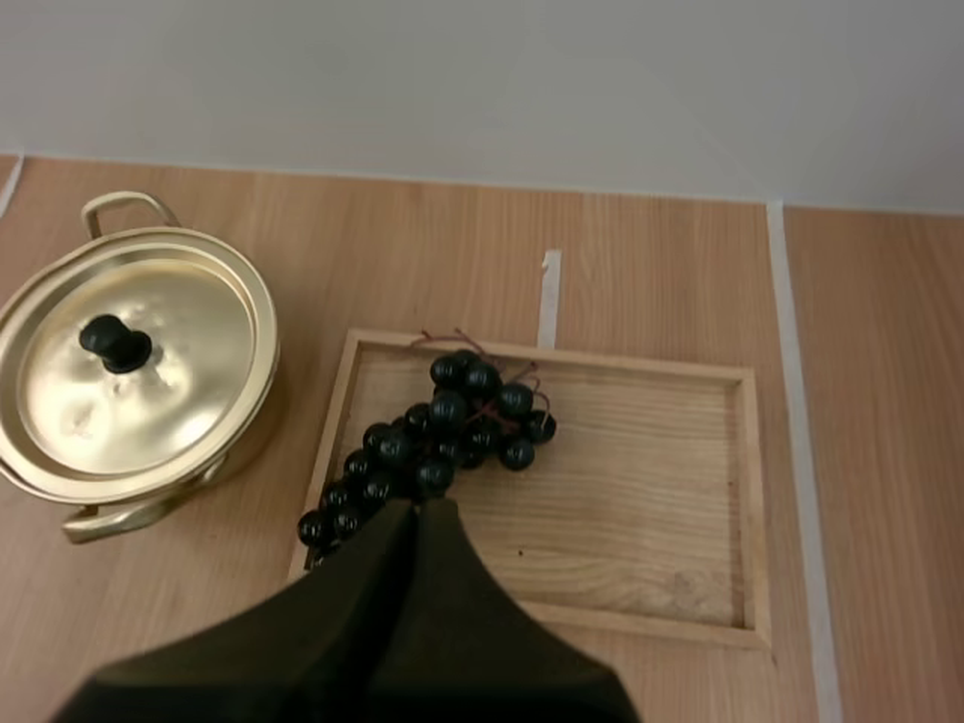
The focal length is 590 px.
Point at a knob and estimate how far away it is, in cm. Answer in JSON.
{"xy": [122, 347], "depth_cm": 31.0}
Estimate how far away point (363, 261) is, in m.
0.438
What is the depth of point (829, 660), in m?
0.318
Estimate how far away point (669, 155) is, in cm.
41.3
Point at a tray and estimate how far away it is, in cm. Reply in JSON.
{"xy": [630, 527], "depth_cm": 34.3}
